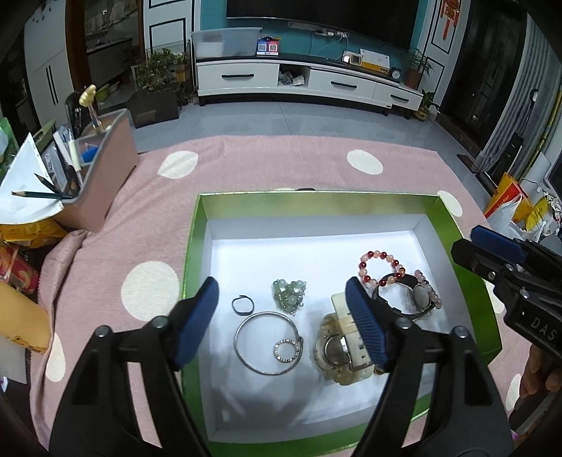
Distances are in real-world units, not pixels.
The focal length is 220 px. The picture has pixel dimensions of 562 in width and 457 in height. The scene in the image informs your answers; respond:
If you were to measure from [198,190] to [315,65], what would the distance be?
1561 millimetres

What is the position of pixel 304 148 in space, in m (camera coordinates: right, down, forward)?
(0.040, -0.130, 0.361)

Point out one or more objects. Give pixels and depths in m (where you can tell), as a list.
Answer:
- green box (191, 260): 0.147 m
- small sparkly ring (288, 350)
- silver bangle (267, 343)
- amber bangle (379, 370)
- small dark ring (242, 305)

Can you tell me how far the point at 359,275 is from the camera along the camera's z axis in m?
0.22

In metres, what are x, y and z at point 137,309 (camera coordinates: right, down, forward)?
(-0.148, 0.089, 0.173)

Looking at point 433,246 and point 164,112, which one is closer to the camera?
point 433,246

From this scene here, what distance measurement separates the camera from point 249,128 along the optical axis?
4.139 feet

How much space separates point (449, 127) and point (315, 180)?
2.73 metres

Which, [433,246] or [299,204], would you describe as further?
[433,246]

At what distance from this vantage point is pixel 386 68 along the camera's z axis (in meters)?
1.49

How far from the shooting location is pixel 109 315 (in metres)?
0.16

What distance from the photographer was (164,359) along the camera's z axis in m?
0.05

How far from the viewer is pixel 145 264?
20.4cm

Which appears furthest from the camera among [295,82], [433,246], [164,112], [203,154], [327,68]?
[295,82]

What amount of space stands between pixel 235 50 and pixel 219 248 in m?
1.56

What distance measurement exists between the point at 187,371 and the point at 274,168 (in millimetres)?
285

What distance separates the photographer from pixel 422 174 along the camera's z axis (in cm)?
36.9

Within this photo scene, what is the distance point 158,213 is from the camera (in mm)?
248
